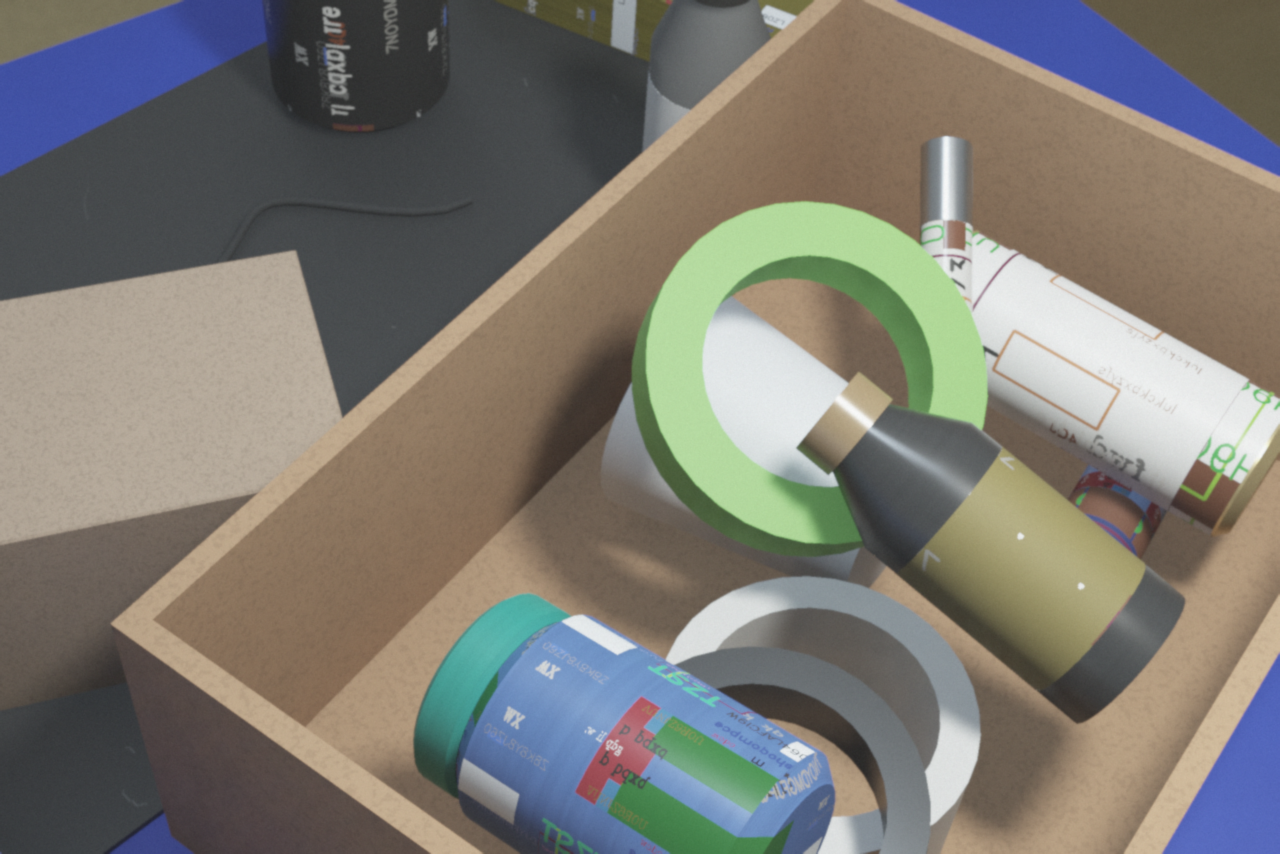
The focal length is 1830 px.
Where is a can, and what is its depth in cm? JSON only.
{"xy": [1121, 392], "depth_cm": 62.3}
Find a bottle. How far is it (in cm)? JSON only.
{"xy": [995, 548], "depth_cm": 52.3}
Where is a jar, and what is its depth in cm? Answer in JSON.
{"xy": [609, 746], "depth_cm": 46.5}
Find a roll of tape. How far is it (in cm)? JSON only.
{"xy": [819, 256], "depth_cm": 58.9}
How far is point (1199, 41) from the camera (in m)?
2.224
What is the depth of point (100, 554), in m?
0.567
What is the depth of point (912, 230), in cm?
75.5
